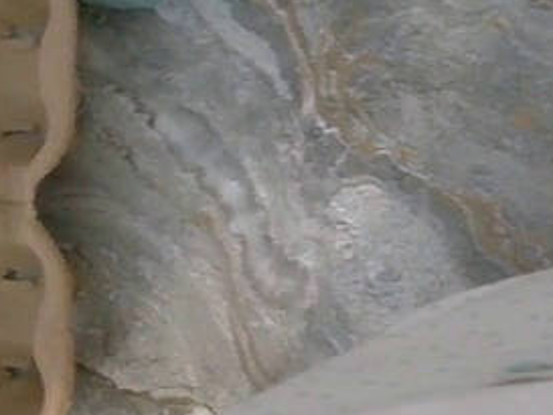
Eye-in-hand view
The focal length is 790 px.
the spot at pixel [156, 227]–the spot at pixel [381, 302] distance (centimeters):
10.6
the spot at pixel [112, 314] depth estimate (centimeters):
36.4
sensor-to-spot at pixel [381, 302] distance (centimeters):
32.4
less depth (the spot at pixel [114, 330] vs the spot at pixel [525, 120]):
spot at pixel [525, 120]
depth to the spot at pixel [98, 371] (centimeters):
36.5
